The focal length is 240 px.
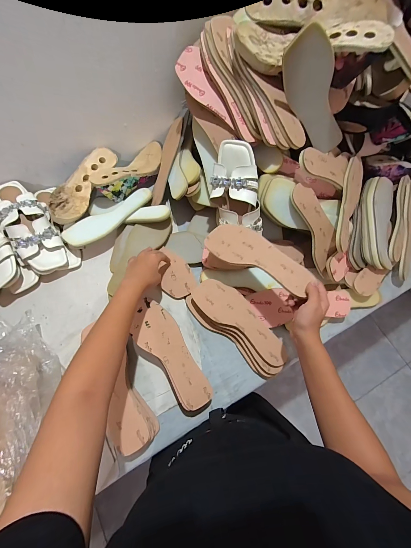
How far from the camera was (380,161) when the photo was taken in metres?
0.644

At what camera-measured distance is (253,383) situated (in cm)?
52.7

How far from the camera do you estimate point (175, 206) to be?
2.246ft

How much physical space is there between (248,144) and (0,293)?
654 mm

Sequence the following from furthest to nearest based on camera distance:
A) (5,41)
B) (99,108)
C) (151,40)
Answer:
1. (99,108)
2. (151,40)
3. (5,41)

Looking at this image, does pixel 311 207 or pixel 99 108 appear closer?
pixel 311 207

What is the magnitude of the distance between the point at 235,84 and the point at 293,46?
4.61 inches

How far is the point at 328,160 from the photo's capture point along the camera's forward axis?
0.527 m

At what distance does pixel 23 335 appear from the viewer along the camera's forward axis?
469 mm

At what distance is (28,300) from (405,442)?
5.434ft

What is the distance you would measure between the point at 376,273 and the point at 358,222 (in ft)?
0.421

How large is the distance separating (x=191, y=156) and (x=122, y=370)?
51.9 cm

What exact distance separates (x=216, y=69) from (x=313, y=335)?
52.5 centimetres

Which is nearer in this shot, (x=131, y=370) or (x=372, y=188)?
(x=131, y=370)

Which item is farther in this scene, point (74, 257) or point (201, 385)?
point (74, 257)

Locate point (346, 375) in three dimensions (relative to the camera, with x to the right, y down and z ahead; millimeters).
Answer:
(721, 521, 1250)

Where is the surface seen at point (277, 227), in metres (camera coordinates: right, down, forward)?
(0.185, -0.119, 0.632)

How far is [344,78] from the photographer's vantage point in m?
0.438

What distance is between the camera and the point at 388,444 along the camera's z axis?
1168 millimetres

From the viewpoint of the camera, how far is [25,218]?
1.887 feet

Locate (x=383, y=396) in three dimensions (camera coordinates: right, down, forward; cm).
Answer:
(89.0, 61.1, 122.2)

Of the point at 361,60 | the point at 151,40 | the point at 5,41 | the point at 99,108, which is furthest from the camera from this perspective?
the point at 99,108

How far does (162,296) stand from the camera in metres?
0.591
